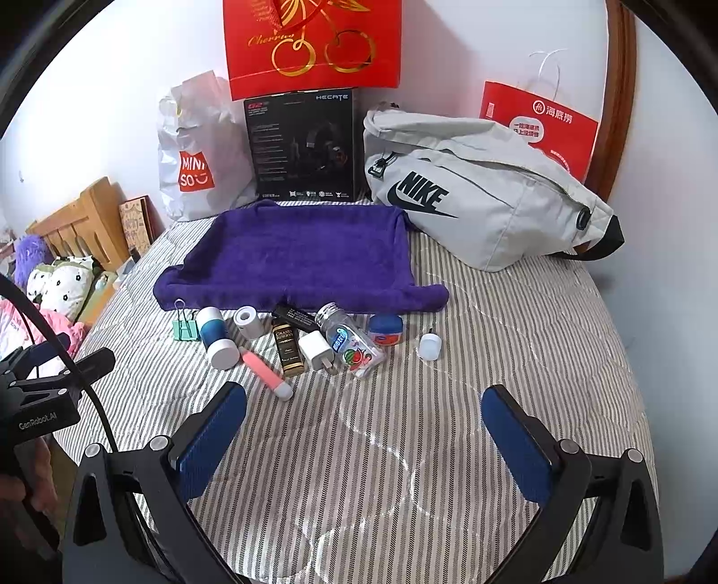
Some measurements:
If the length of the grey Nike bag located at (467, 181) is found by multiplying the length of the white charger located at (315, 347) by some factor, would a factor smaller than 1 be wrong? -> Yes
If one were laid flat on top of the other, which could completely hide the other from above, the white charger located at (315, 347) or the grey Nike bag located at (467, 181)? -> The grey Nike bag
